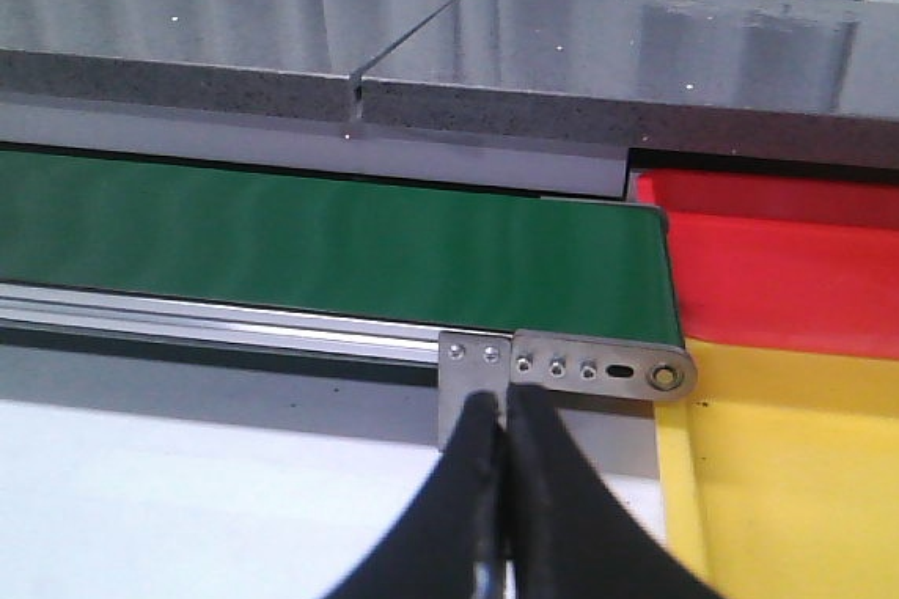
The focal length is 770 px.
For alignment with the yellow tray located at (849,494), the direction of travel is right.
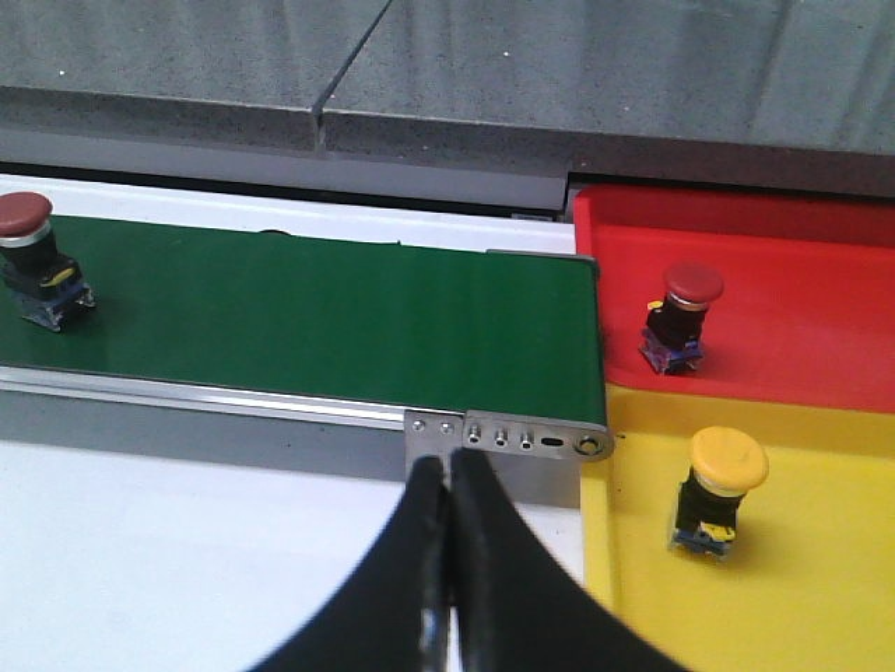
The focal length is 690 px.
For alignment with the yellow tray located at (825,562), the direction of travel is right.
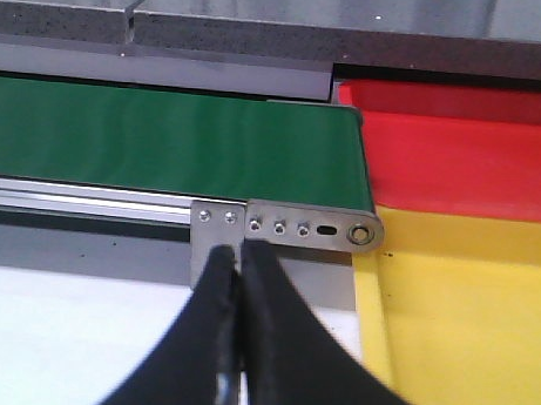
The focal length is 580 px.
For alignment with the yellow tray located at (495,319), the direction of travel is right.
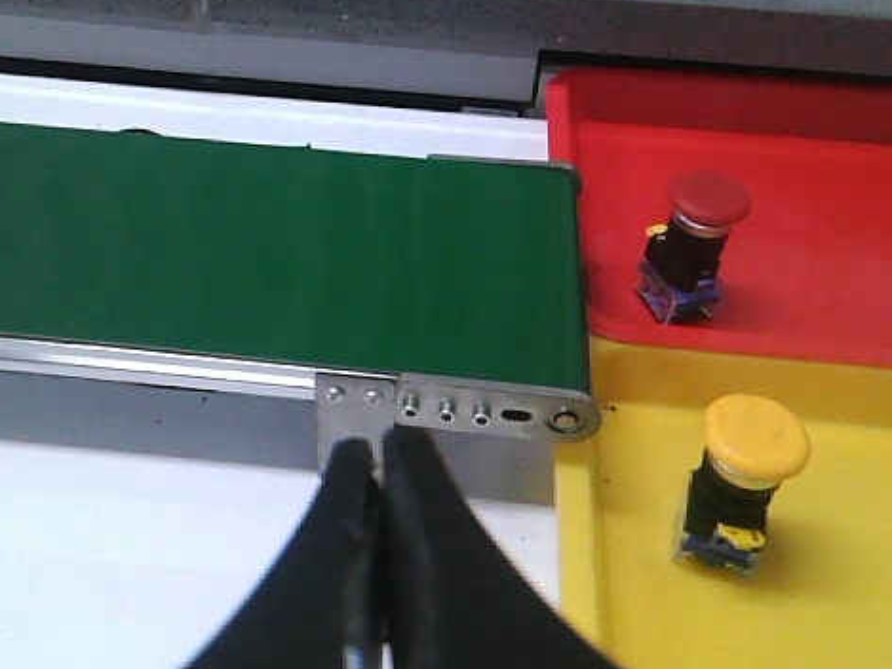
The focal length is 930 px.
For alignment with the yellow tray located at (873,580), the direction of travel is right.
